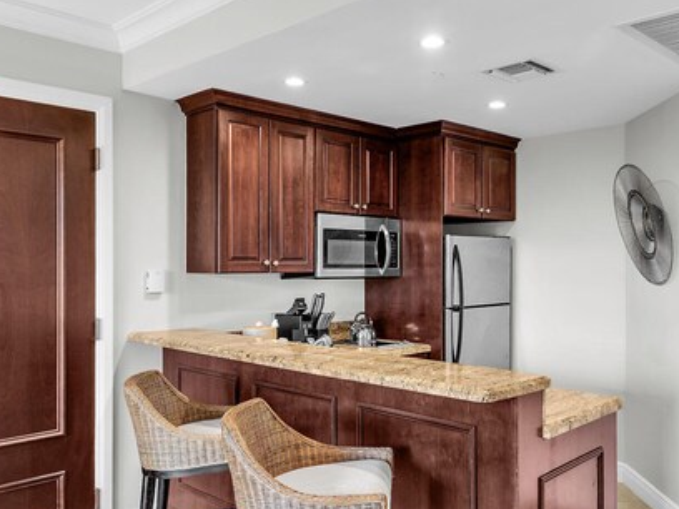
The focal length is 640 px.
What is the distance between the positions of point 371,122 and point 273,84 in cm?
102

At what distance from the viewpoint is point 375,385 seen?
90.2 inches

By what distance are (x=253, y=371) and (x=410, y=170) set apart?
204 centimetres

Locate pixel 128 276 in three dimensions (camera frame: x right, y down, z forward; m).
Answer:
(-1.09, 0.12, 3.49)

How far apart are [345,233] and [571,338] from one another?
1720 millimetres

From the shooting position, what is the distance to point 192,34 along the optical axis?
119 inches

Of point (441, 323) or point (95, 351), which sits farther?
point (441, 323)

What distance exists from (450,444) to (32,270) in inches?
86.1

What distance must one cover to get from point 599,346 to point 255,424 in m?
2.84

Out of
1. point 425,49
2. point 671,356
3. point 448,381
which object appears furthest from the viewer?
point 671,356

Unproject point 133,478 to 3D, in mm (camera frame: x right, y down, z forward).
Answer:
(-1074, 1182, 3491)

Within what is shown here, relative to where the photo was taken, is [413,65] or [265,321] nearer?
[413,65]

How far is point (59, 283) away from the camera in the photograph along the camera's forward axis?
326 cm

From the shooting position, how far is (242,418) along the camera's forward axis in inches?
80.3

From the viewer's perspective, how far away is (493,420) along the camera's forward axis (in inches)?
77.3

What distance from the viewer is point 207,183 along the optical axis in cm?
357

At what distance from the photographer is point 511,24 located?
2381mm

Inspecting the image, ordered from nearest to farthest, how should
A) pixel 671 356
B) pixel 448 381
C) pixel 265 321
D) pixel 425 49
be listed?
pixel 448 381 < pixel 425 49 < pixel 671 356 < pixel 265 321

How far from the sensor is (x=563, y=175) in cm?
434

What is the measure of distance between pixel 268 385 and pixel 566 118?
2.48m

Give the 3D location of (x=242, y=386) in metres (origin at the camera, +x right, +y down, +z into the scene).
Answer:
(-0.43, 0.60, 2.95)

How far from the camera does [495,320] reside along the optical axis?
444 centimetres
